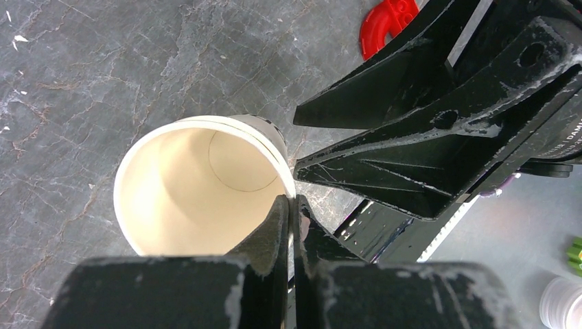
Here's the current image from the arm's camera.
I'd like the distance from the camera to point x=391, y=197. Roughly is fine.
approx. 160 millimetres

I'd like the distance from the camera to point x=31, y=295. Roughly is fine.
approx. 252 millimetres

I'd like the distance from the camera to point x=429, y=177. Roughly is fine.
approx. 146 millimetres

